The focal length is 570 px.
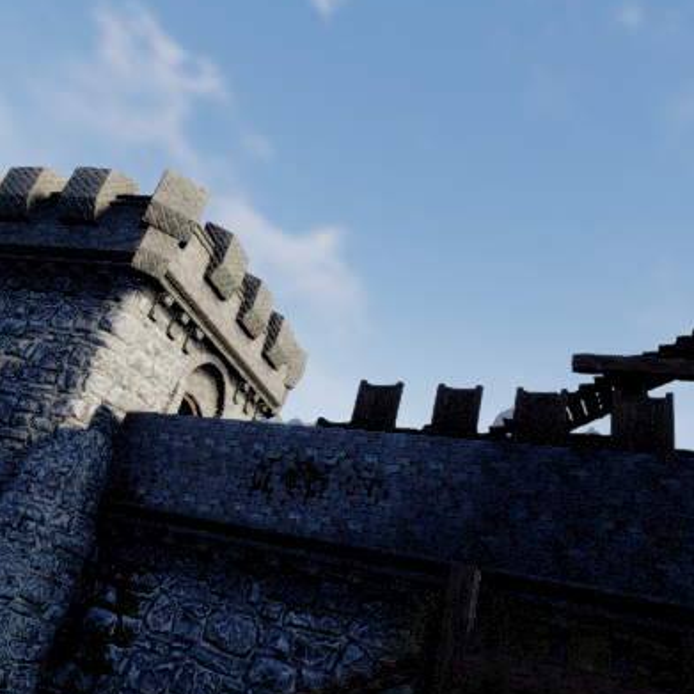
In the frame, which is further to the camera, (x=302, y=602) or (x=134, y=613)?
(x=134, y=613)

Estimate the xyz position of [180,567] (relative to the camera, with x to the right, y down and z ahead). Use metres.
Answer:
(-3.96, 5.30, 13.50)

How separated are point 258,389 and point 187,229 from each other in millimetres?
8114

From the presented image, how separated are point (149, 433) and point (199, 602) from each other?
4745 millimetres

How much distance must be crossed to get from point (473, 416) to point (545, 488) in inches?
108

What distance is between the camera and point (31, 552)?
12.9 metres

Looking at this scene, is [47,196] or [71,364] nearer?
[71,364]

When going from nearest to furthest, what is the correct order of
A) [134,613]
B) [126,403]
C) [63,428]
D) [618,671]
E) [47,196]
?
1. [618,671]
2. [134,613]
3. [63,428]
4. [126,403]
5. [47,196]

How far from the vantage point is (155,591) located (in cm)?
1342

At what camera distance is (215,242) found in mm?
18917

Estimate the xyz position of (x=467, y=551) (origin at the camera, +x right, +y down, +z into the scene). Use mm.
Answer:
(2325, 3919, 10565)

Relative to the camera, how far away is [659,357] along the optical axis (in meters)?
12.5

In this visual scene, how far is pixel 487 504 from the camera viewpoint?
428 inches

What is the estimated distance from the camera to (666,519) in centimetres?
952

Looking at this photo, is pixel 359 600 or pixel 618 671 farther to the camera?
pixel 359 600

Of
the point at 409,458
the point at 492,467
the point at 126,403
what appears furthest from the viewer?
the point at 126,403

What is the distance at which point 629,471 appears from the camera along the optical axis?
400 inches

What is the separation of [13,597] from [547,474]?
11.6 meters

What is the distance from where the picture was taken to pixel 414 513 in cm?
1136

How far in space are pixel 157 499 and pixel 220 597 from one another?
3.03 metres

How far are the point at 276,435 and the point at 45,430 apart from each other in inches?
234

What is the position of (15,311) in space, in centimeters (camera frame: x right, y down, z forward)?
(-957, -97, 1691)

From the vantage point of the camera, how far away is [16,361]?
52.3 ft
